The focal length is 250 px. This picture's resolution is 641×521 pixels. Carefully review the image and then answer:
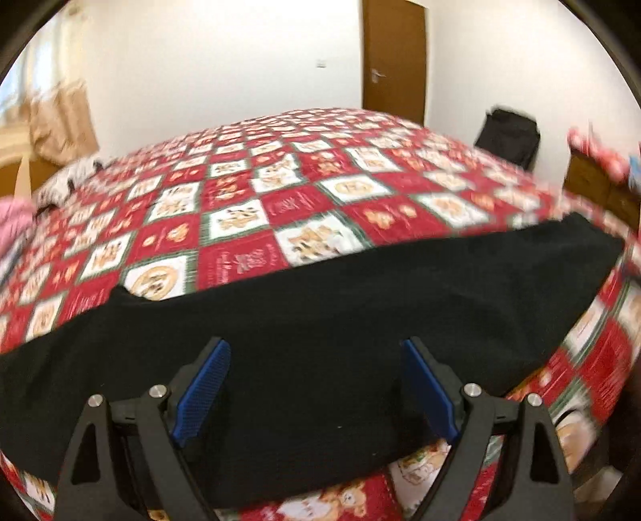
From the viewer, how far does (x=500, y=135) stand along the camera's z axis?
140.8 centimetres

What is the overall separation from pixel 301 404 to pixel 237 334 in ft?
0.202

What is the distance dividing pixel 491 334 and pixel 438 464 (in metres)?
0.099

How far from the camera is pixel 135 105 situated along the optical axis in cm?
125.2

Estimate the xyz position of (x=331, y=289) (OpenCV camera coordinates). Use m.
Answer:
(0.013, 0.012, 0.178)

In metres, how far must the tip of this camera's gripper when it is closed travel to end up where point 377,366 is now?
0.044

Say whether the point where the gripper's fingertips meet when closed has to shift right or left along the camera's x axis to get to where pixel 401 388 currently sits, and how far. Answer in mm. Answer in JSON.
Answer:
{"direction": "right", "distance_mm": 52}

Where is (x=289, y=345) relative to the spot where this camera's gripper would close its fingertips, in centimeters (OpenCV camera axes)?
(-1.5, 1.0, 1.7)

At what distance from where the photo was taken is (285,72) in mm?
1649

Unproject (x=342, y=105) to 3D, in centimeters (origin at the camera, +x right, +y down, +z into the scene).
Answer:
(29.2, -169.5, 204.2)

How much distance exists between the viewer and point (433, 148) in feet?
1.811

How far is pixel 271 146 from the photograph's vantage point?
0.567 meters

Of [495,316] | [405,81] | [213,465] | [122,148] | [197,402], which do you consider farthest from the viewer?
[405,81]

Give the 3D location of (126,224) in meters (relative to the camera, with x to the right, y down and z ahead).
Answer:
(-0.300, -0.079, 0.304)

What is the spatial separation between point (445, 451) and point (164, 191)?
53.2 cm

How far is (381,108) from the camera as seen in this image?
6.939 ft

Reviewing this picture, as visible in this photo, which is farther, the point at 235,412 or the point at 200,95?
the point at 200,95

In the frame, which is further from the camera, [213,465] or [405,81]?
[405,81]

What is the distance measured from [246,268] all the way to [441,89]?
3.097 metres

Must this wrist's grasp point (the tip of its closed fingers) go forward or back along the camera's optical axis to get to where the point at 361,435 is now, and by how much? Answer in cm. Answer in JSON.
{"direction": "back", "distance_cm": 2.0}

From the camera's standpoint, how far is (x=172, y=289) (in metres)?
0.199

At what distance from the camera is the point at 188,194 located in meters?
0.369

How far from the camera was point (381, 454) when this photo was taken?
0.103 metres

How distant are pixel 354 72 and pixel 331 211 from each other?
2517mm

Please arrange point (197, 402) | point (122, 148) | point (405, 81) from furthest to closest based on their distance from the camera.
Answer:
point (405, 81), point (122, 148), point (197, 402)

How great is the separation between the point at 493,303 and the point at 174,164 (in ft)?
2.324

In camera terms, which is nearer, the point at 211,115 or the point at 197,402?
the point at 197,402
